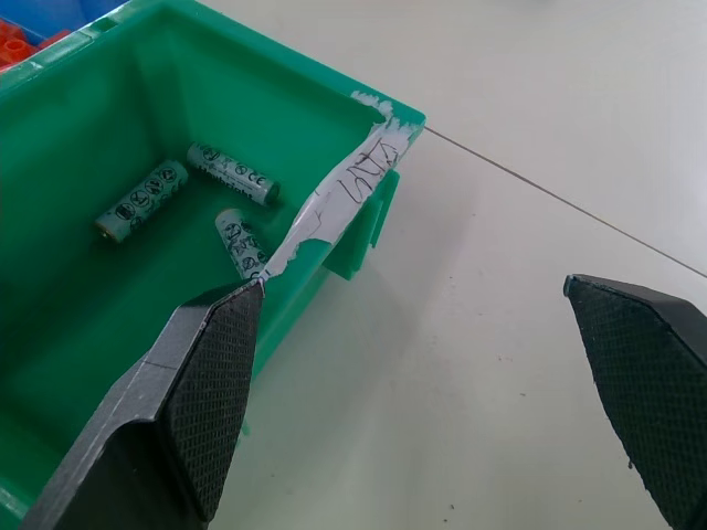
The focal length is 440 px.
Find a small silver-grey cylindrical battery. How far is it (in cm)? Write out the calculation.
Pixel: (126, 215)
Edges: (103, 235), (183, 166)
Apparent span = sqrt((183 - 103)^2 + (235 - 166)^2) = 106 px
True span: about 5.3 cm
Distance from the camera = focal length * true span / apparent span = 440 * 5.3 / 106 = 22.0 cm
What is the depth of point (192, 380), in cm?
6.3
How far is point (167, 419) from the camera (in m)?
0.057
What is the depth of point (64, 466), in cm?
5.3
